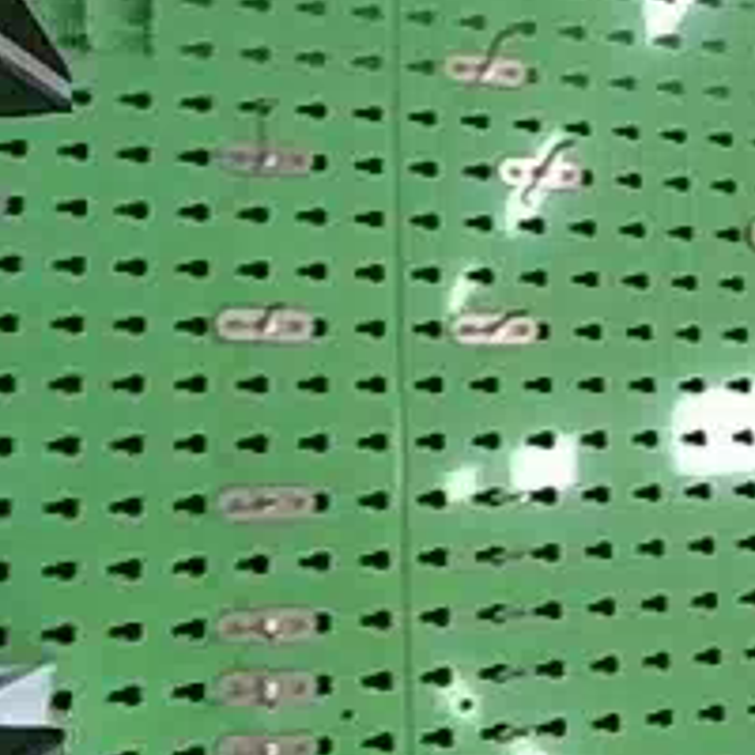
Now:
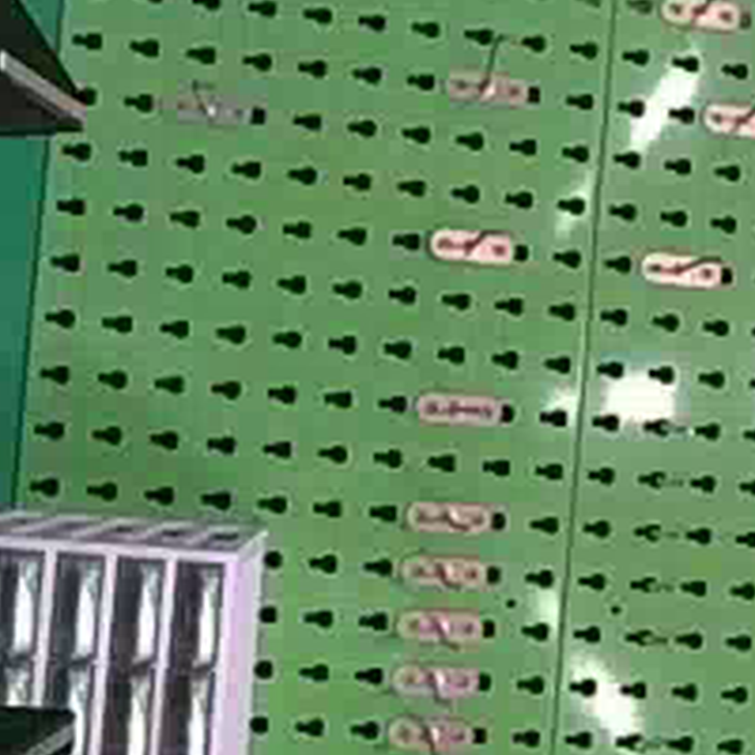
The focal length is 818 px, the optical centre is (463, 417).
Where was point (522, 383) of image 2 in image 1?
[335, 466]
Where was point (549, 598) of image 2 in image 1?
[390, 702]
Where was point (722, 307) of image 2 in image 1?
[543, 363]
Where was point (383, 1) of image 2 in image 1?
[146, 79]
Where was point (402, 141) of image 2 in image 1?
[178, 221]
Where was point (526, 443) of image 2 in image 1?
[346, 531]
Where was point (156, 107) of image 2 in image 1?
out of view
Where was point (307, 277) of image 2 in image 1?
[81, 374]
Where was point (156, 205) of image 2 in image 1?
out of view
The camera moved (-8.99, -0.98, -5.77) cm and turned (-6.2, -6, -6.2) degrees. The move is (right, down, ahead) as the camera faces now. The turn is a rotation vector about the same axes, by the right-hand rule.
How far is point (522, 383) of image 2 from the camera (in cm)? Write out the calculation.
In image 1: (335, 466)
Lens distortion: small
Corrected for the turn = (335, 466) rotated by (6.2, 6, 6.2) degrees = (422, 368)
Parallax in x = 422 − 522 = -100 px
Pixels from centre = 422 − 463 = -41 px
Depth = (focal length × move right − pixels from centre × move ahead) ÷ parallax = (818 × (-8.99) − (-41) × (-5.77)) ÷ (-100) = (-7353.82 − 236.57) ÷ (-100) = -7590.39 ÷ (-100) = 75.9 cm
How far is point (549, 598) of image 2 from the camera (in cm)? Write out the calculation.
In image 1: (390, 702)
Lens distortion: small
Corrected for the turn = (390, 702) rotated by (6.2, 6, 6.2) degrees = (452, 600)
Parallax in x = 452 − 549 = -97 px
Pixels from centre = 452 − 463 = -11 px
Depth = (focal length × move right − pixels from centre × move ahead) ÷ parallax = (818 × (-8.99) − (-11) × (-5.77)) ÷ (-97) = (-7353.82 − 63.47) ÷ (-97) = -7417.29 ÷ (-97) = 76.5 cm
